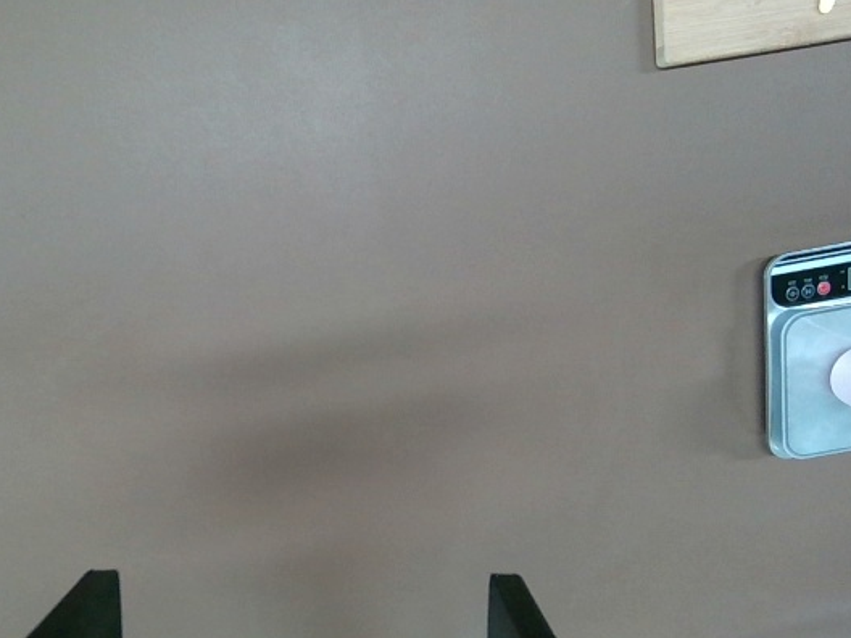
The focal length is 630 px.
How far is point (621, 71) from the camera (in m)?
0.54
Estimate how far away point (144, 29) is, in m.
0.52
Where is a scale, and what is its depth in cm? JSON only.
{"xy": [809, 284], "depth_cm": 56.6}
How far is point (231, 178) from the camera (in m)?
0.55
